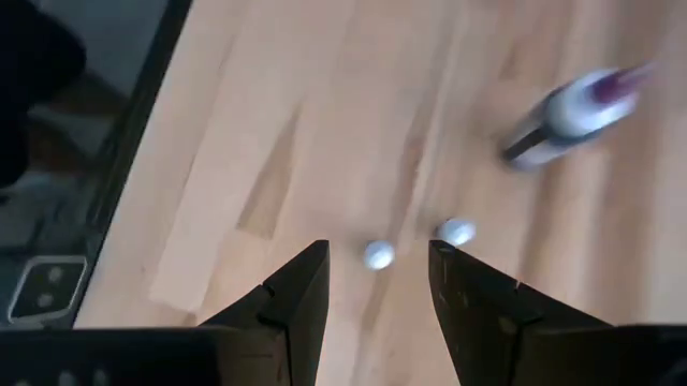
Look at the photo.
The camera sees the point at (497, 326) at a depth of 0.07 metres.
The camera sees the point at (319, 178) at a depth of 0.27 metres.
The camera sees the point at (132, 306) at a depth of 0.27 metres.
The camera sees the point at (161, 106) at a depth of 0.29 metres.
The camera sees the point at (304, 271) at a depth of 0.08 metres.
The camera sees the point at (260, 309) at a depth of 0.06 metres.
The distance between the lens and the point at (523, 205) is 0.26 metres.
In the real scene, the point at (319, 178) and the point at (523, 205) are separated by 0.15 metres, point to point.
